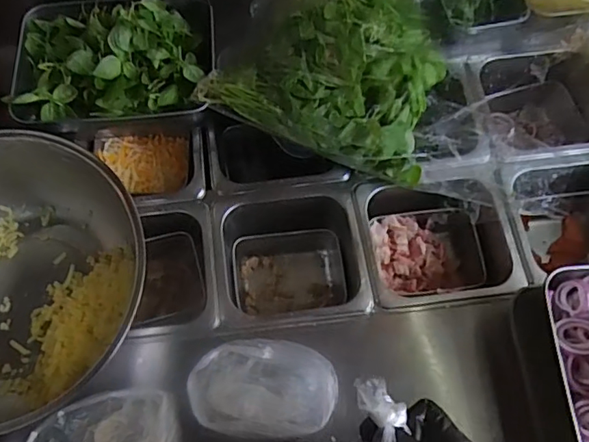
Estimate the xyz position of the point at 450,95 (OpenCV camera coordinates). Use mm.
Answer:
(208, -169, 752)

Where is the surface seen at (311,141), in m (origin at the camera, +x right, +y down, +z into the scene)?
(0.018, -0.091, 0.625)

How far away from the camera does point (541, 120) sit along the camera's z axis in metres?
0.817

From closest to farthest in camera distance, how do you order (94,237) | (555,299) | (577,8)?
1. (555,299)
2. (94,237)
3. (577,8)

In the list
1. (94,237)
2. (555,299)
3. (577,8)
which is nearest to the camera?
(555,299)

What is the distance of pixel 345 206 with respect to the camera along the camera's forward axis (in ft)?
2.147

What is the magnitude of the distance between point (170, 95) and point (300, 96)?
0.171 metres

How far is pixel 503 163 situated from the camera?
683mm

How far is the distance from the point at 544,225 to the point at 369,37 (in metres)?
0.354

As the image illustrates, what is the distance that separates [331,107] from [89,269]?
13.01 inches

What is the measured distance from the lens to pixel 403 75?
64.7 centimetres

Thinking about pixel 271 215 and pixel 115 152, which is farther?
pixel 115 152

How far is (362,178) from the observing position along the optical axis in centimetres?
68.3

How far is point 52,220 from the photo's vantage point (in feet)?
2.078

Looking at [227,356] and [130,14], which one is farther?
[130,14]

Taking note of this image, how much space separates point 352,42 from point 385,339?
1.101 ft

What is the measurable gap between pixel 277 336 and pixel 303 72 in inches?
11.64

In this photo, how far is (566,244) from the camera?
755 mm

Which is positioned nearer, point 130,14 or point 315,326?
point 315,326

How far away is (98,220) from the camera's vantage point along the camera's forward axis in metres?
0.629

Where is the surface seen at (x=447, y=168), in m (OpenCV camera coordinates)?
(0.184, -0.063, 0.673)

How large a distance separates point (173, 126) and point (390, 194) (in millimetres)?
325

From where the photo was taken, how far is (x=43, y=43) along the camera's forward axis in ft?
2.329
